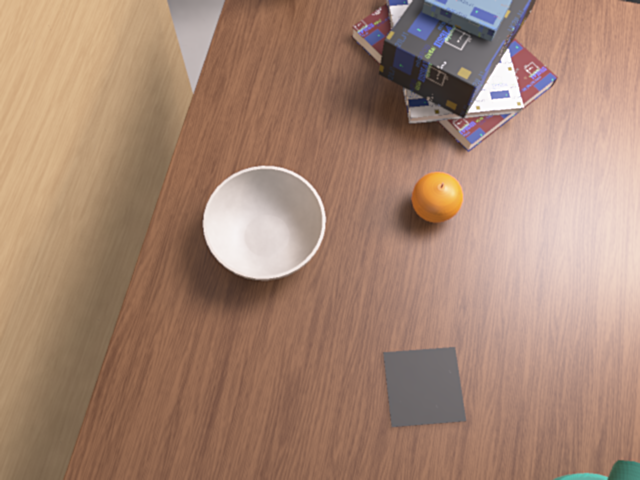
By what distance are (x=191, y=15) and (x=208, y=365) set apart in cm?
152.5

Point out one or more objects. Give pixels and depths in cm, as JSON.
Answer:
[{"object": "bowl", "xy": [264, 223], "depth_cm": 82.5}]

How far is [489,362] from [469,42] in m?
0.37

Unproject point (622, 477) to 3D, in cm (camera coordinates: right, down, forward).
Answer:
(25.5, 20.0, 57.7)

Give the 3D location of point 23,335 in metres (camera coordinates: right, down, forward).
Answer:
(-0.402, 0.129, 0.927)

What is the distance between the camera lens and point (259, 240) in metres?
0.82

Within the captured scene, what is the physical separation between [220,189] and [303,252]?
121 millimetres

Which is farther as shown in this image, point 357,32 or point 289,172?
point 357,32

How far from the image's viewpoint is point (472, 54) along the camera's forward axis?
798mm

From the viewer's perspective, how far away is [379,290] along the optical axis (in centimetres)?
80.1

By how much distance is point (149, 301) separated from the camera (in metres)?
0.79

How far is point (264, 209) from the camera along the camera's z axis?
0.83 metres

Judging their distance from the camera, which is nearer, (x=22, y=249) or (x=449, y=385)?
(x=449, y=385)

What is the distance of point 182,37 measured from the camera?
200.5cm

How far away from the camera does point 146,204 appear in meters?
1.32

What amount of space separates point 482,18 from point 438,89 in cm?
9.4

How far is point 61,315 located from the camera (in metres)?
1.04

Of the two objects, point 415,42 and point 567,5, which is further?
point 567,5
